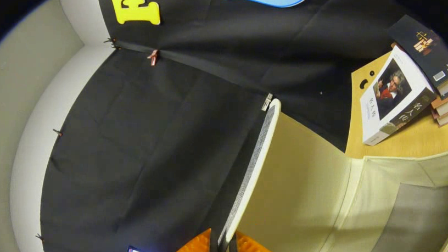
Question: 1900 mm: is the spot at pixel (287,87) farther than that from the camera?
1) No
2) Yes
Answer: 1)

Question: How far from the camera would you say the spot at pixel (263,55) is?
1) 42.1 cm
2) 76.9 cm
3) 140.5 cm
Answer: 2)

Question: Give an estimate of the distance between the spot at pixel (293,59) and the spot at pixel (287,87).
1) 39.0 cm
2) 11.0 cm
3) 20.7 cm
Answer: 3)

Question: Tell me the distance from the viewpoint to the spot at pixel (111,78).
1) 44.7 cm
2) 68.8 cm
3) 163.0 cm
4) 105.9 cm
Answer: 4)

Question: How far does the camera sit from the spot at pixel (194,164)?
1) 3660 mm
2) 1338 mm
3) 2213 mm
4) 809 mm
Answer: 4)

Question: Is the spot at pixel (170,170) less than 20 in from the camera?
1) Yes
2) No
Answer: 2)

